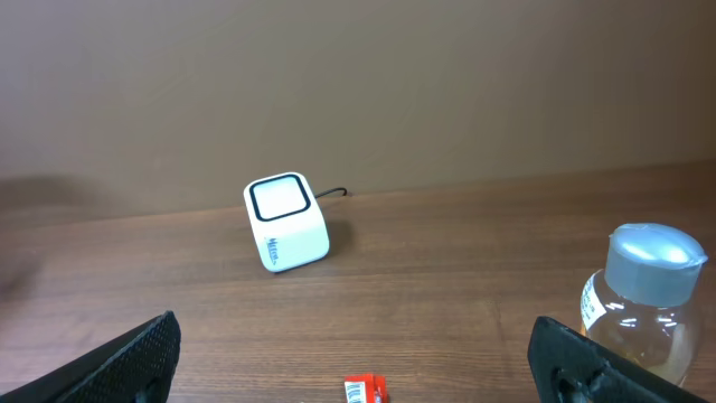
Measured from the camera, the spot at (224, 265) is 49.4 centimeters away.
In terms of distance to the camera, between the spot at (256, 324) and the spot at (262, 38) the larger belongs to the spot at (262, 38).
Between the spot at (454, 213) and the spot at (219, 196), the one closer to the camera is the spot at (454, 213).
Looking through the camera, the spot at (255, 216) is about 46.2 centimeters away.
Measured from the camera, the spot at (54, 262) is 58.2 centimeters away.
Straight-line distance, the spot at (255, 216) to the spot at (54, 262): 38.9 centimeters.
